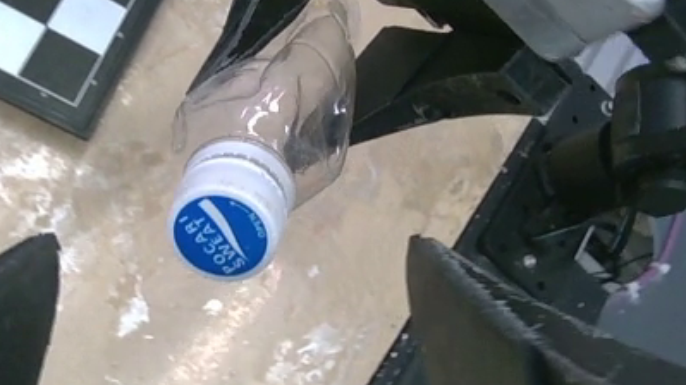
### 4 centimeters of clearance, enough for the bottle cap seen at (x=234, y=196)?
yes

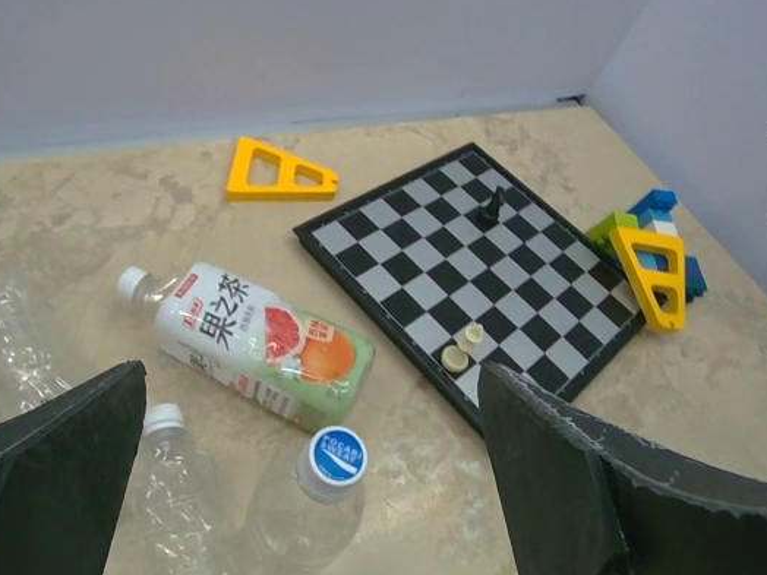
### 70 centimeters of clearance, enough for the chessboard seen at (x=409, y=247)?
yes

